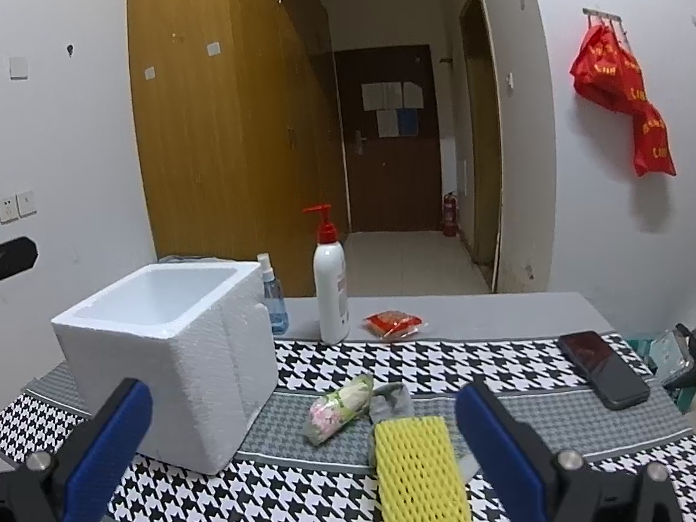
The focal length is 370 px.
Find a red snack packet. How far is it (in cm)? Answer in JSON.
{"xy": [392, 322], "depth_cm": 53.1}
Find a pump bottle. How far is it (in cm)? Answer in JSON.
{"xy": [331, 288], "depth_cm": 50.8}
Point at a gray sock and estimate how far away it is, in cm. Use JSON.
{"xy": [389, 402], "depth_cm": 37.9}
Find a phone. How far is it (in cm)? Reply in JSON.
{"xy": [602, 360], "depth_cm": 36.0}
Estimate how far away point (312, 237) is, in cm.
263.1
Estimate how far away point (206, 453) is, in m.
0.302
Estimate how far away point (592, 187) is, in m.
1.068
